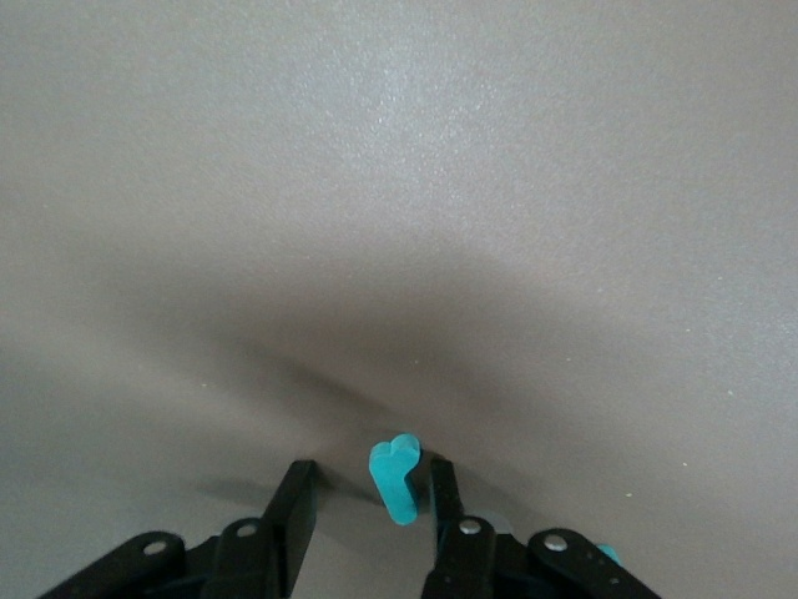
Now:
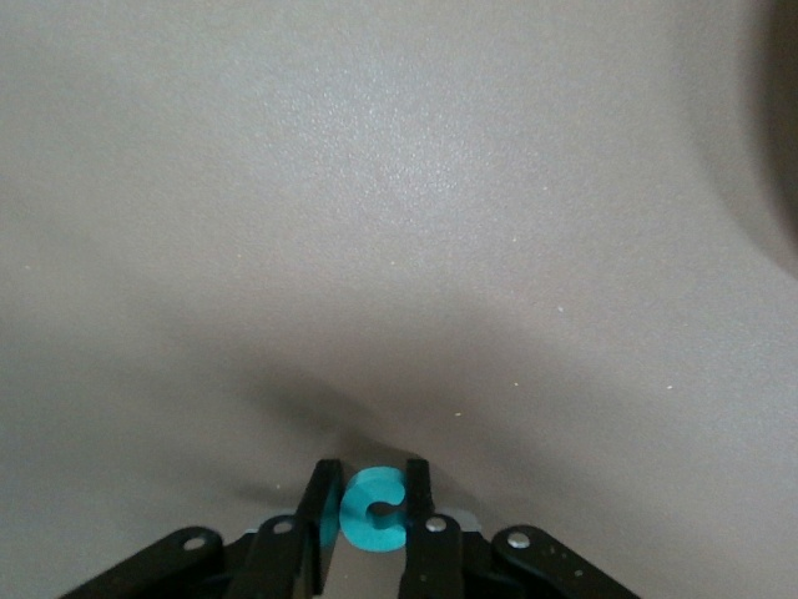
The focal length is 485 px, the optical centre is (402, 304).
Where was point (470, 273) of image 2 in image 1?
[646, 365]
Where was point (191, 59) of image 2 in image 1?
[362, 165]
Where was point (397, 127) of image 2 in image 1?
[576, 227]
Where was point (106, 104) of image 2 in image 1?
[274, 216]
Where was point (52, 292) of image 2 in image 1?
[227, 406]
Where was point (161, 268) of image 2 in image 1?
[337, 377]
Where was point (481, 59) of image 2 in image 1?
[664, 152]
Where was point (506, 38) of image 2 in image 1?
[690, 129]
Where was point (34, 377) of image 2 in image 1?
[213, 486]
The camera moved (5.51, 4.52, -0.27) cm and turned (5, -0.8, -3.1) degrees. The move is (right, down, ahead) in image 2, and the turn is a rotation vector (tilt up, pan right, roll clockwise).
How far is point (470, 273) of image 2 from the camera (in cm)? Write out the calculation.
Same point in image 1: (646, 365)
Lens distortion: small
Without the rotation = (646, 365) rotated by (-5, 0.8, 3.1) degrees = (654, 423)
Parallax in x = 654 - 470 = 184 px
Pixels from centre = 654 - 402 = 252 px
Depth = (focal length * move right - pixels from centre * move ahead) / parallax = (485 * 5.51 - 252 * (-0.27)) / 184 = (2672.35 - (-68.04)) / 184 = 2740.39 / 184 = 14.9 cm
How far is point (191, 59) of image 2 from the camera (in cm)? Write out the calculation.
Same point in image 1: (362, 165)
Lens distortion: small
Without the rotation = (362, 165) rotated by (-5, 0.8, 3.1) degrees = (376, 208)
Parallax in x = 376 - 191 = 185 px
Pixels from centre = 376 - 402 = -26 px
Depth = (focal length * move right - pixels from centre * move ahead) / parallax = (485 * 5.51 - (-26) * (-0.27)) / 185 = (2672.35 - 7.02) / 185 = 2665.33 / 185 = 14.4 cm
